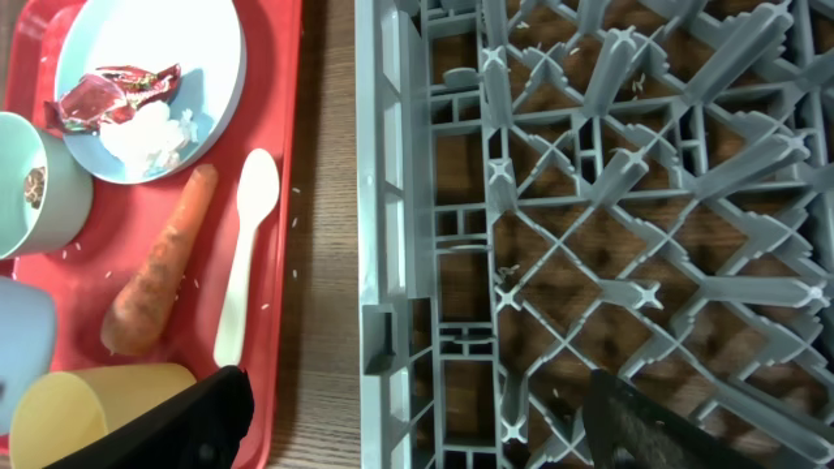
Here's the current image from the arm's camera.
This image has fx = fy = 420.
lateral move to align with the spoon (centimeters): 11.3 to the left
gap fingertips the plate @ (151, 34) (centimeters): 39.0
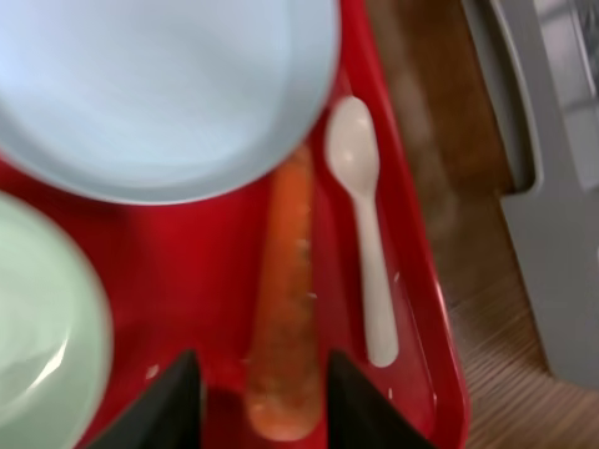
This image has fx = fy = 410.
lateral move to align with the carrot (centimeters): 0.9 to the right
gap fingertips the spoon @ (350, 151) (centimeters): 16.5
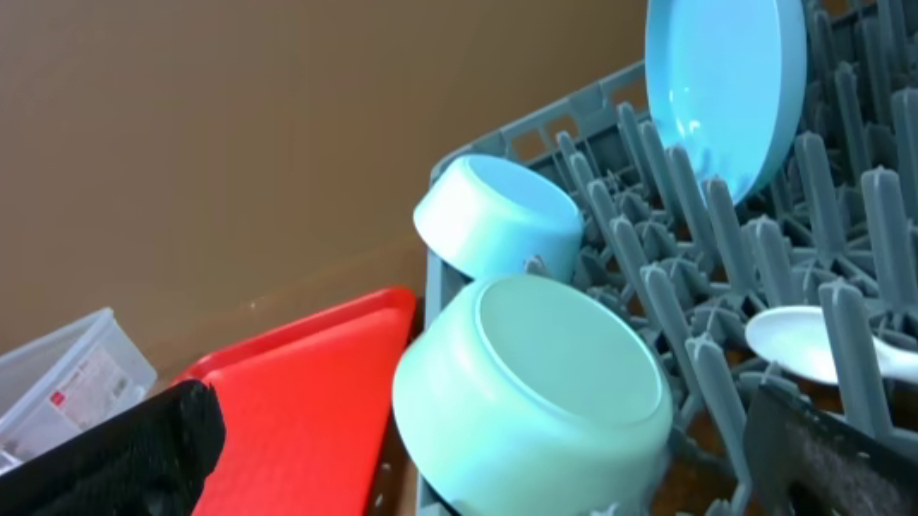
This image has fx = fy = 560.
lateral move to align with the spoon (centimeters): 13.9 to the right
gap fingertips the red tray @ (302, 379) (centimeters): 43.2
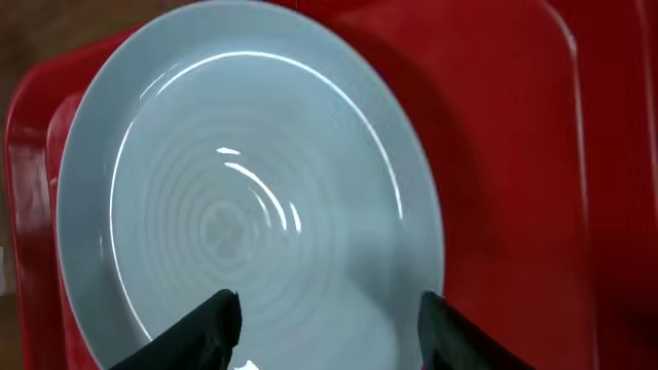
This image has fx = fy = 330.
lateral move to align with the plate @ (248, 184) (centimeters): 3.3 to the left
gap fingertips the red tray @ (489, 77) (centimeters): 9.1
